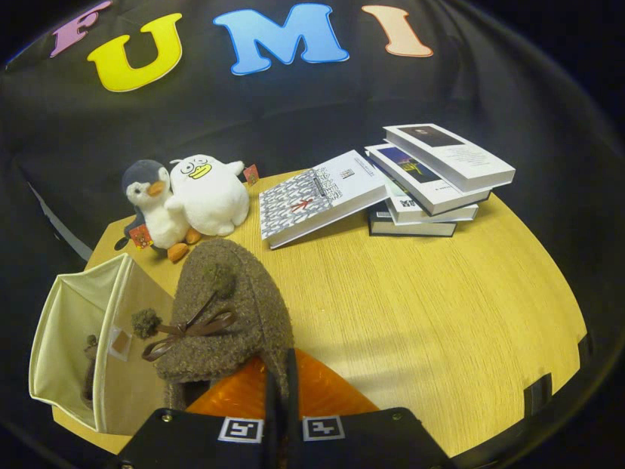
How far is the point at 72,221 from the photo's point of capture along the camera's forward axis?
684 millimetres

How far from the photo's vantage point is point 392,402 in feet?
0.780

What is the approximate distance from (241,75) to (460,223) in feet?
2.367

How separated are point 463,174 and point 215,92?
0.685m

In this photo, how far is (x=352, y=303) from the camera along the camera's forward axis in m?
0.361

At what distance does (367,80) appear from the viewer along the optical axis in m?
0.632

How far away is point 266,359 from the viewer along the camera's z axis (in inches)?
4.44

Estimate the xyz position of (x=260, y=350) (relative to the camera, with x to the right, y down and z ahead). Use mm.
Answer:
(-27, 71, 117)

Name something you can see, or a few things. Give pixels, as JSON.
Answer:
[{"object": "brown shoe", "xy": [232, 315]}, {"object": "open storage box", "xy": [76, 329]}]

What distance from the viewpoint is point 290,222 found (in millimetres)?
442

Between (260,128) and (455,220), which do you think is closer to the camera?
(455,220)

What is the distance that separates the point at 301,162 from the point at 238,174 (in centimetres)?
33.5

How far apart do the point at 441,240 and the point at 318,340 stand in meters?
0.304

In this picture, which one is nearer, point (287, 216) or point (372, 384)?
point (372, 384)

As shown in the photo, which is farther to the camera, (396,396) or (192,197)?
(192,197)

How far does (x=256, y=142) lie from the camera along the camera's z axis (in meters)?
0.729

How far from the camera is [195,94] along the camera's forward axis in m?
0.567

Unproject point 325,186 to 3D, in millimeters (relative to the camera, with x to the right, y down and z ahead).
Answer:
(27, -107, 477)
